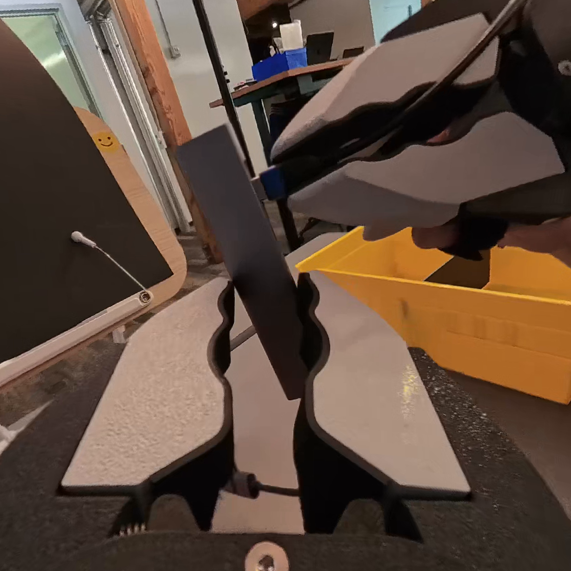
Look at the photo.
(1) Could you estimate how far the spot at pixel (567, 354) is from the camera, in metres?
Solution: 0.283
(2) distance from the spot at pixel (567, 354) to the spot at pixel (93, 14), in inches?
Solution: 206.3
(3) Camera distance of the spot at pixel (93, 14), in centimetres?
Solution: 401.9
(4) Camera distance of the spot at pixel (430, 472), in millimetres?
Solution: 65
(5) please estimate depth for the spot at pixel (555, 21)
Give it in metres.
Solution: 0.143
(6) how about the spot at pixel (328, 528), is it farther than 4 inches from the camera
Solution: Yes
